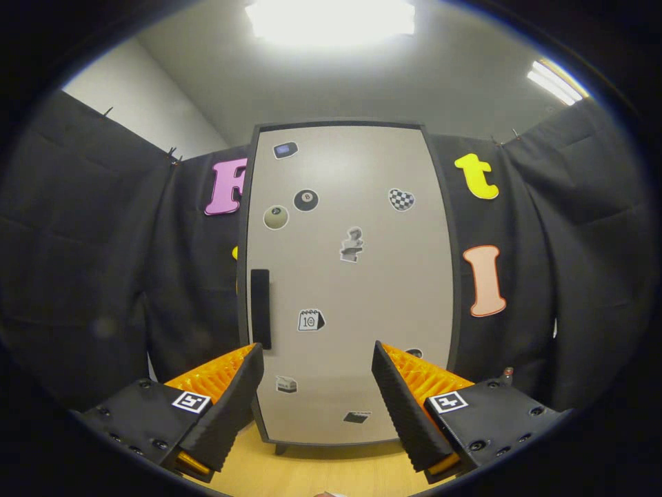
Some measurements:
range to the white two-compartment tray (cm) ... Not in this picture.
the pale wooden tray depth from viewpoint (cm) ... Pale wooden tray not visible.
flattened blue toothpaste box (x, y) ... Not in the image.
